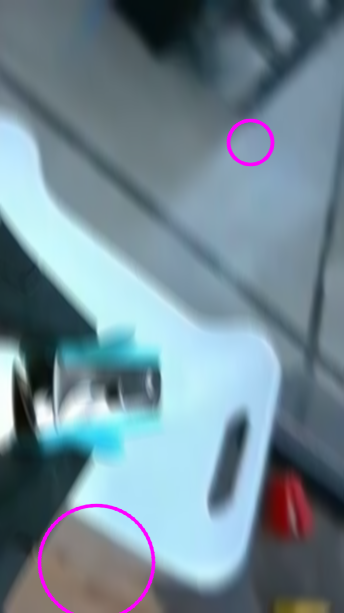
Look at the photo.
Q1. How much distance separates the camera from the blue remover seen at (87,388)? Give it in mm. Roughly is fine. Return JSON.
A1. {"result_mm": 97}

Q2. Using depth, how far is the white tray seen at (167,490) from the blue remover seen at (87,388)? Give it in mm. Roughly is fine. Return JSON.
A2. {"result_mm": 157}

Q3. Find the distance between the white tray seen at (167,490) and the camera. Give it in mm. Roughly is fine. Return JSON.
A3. {"result_mm": 232}

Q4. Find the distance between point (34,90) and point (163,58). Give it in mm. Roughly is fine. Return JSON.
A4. {"result_mm": 1011}

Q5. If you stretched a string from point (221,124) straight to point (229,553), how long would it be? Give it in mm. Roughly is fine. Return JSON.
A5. {"result_mm": 2617}

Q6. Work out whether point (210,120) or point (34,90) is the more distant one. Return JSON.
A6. {"result": "point (210,120)"}

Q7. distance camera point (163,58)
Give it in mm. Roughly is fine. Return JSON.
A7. {"result_mm": 2482}

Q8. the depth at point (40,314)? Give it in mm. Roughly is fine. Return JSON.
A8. {"result_mm": 76}

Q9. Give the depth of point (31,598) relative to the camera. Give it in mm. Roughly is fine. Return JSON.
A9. {"result_mm": 191}

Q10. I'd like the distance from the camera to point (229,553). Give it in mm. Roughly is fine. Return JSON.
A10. {"result_mm": 175}

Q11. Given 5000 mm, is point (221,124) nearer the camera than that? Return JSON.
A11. {"result": true}

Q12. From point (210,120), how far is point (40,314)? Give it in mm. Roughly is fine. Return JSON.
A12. {"result_mm": 2616}

